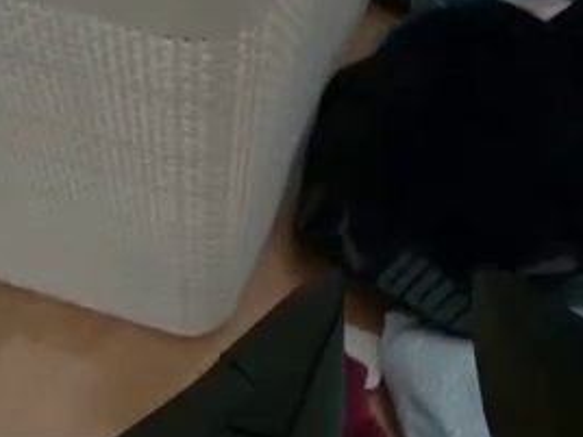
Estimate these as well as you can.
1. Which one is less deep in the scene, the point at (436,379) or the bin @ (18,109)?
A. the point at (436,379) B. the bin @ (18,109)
B.
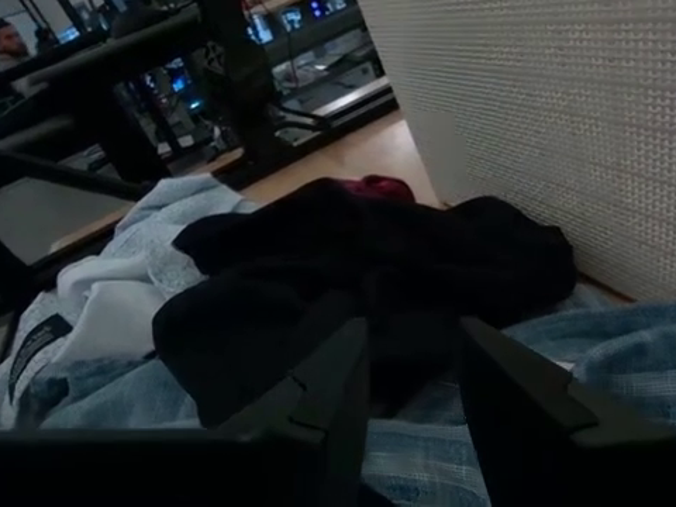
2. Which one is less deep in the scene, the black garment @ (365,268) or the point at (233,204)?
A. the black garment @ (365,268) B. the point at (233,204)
A.
